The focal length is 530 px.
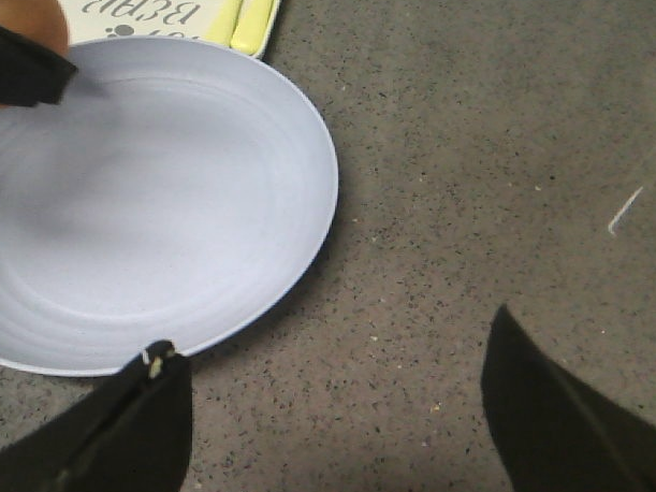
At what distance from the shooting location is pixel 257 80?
333 millimetres

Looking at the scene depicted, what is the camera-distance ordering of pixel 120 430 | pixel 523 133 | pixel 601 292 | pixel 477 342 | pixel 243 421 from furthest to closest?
pixel 523 133
pixel 601 292
pixel 477 342
pixel 243 421
pixel 120 430

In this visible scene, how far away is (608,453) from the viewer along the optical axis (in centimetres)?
7.0

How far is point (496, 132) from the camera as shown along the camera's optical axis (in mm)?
358

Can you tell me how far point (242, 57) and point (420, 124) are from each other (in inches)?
4.94

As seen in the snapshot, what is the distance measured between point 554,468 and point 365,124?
294mm

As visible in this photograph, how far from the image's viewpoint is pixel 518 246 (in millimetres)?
309

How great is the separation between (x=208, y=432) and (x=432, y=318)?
0.124 m

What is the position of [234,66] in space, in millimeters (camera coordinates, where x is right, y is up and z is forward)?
(-60, 116, 337)

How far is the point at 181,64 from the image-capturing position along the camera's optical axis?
1.126 feet

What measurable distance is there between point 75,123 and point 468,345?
27.3 centimetres

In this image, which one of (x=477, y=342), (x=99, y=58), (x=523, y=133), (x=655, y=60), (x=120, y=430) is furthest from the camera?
(x=655, y=60)

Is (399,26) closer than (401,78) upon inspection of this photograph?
No

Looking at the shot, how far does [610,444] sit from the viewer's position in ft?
0.238

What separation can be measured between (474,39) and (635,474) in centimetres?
40.1

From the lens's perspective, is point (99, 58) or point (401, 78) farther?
point (401, 78)

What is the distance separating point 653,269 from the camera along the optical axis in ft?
1.007

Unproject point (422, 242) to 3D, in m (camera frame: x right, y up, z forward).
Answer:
(0.055, 0.002, 0.307)

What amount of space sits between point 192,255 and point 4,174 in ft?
0.419

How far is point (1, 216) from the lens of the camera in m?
0.296

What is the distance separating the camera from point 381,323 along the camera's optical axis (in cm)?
27.8

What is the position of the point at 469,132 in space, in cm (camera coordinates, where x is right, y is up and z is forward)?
(9.6, 7.6, 35.6)

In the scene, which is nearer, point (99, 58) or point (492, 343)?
point (492, 343)
